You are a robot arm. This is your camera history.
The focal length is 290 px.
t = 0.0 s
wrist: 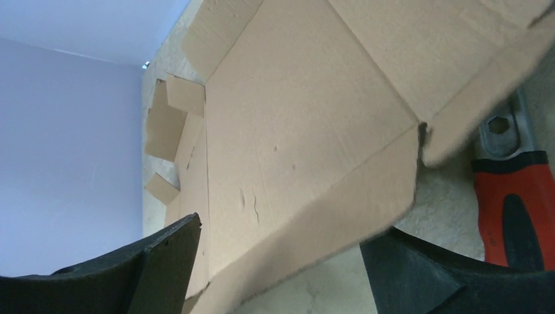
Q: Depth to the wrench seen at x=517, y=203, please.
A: Roughly 5.1 inches
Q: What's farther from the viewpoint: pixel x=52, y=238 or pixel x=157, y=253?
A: Pixel x=52, y=238
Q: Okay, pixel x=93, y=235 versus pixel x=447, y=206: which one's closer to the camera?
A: Pixel x=447, y=206
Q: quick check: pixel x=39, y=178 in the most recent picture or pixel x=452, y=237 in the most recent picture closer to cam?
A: Pixel x=452, y=237 in the most recent picture
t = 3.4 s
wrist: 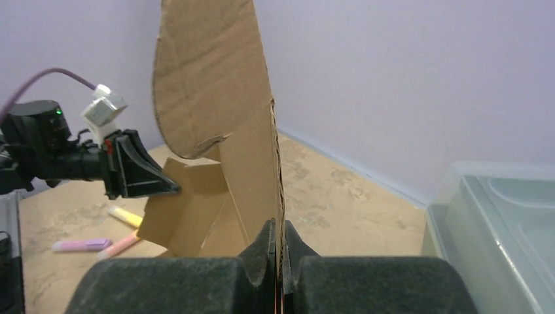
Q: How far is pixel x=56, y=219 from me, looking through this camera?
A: Roughly 26.2 inches
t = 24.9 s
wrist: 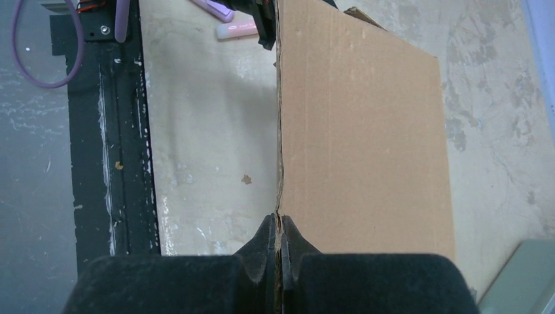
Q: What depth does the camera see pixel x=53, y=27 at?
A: Roughly 17.2 inches
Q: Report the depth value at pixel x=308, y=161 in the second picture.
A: Roughly 31.4 inches
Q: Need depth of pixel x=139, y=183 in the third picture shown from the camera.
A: Roughly 16.9 inches
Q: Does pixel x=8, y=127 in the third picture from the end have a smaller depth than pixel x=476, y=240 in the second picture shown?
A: No
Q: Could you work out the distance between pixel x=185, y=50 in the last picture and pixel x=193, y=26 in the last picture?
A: Roughly 1.7 inches
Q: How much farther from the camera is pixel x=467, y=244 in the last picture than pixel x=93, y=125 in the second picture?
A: 3.5 inches
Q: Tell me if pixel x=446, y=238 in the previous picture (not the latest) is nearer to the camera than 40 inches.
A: Yes
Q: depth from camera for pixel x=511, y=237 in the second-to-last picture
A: Roughly 11.7 inches
